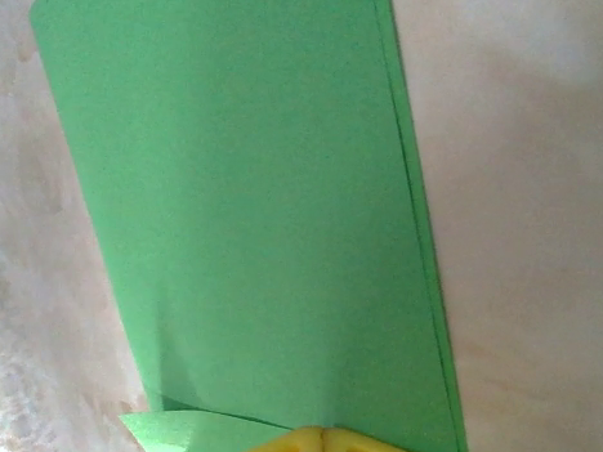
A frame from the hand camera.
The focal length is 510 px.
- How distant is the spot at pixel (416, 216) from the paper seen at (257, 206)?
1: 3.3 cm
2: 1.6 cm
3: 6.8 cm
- 1
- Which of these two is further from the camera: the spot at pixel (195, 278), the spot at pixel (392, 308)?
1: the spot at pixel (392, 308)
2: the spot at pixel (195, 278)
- 2
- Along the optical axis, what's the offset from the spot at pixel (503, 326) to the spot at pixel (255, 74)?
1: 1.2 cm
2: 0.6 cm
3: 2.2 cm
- 3
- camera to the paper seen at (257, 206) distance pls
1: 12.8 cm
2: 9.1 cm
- 2
